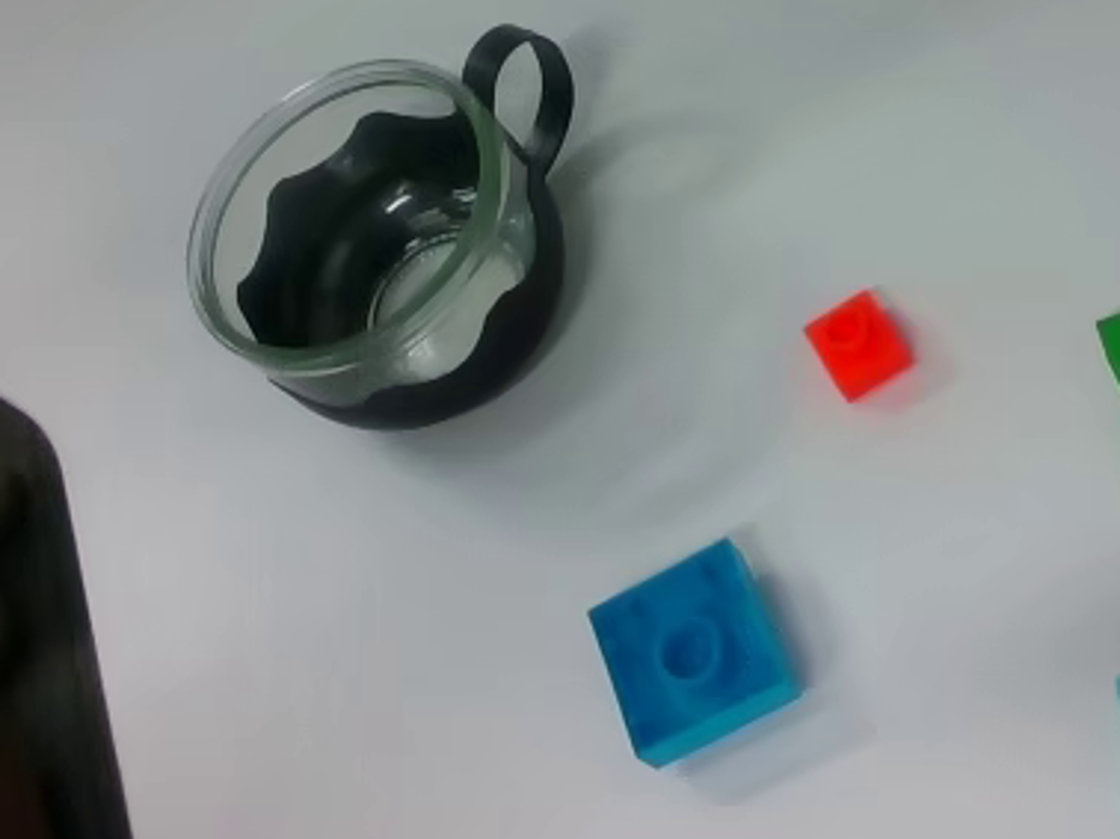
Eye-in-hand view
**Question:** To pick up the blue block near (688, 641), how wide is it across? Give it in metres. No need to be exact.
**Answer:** Probably around 0.03 metres.

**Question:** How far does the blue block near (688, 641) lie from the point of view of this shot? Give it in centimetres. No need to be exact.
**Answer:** The camera is 34 centimetres from the blue block near (688, 641).

